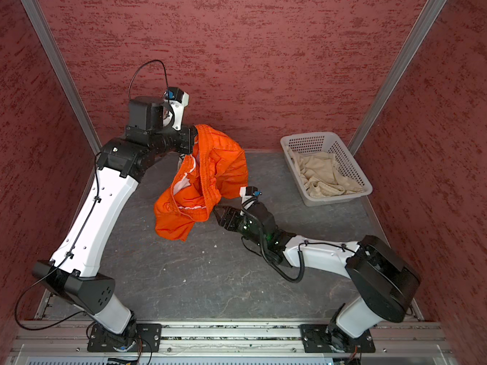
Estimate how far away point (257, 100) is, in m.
1.051
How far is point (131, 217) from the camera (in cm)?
101.4
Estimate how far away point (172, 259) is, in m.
0.904
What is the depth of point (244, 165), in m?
0.902
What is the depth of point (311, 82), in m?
0.992
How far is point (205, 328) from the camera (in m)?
0.784
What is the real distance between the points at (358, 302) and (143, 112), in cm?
57.8
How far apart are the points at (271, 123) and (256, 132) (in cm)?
8.3
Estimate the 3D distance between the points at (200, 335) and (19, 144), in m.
0.766
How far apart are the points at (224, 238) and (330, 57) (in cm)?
74.5
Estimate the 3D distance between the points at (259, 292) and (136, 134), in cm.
63.5
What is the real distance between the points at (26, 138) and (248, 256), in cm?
80.2
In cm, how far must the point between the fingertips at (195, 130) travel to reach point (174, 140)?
12.7
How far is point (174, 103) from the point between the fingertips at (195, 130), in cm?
12.8
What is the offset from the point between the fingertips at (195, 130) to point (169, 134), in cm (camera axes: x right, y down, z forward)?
-4.9, 3.1, -12.0
